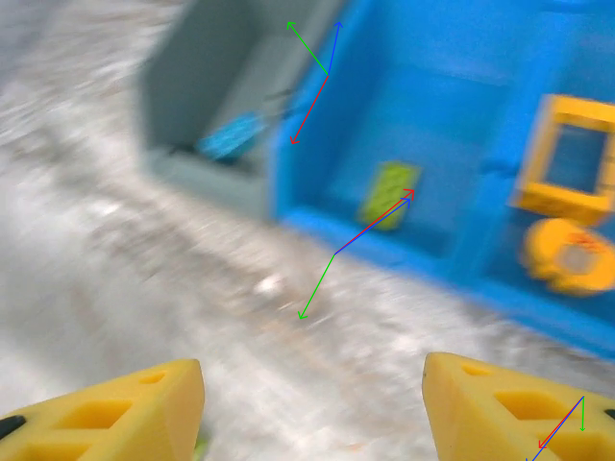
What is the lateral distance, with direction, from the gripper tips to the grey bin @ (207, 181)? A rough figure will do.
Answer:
Best guess: 92mm to the left.
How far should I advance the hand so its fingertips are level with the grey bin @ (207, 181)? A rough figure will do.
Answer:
259mm along the approach axis.
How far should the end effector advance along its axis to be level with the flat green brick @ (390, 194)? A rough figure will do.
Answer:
254mm forward.
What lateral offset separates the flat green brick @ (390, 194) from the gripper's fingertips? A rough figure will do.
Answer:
Around 74mm to the right.
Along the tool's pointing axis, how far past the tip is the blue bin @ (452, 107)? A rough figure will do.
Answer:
Around 319mm to go.
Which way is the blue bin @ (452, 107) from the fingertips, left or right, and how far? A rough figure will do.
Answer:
Estimate: 143mm to the right.
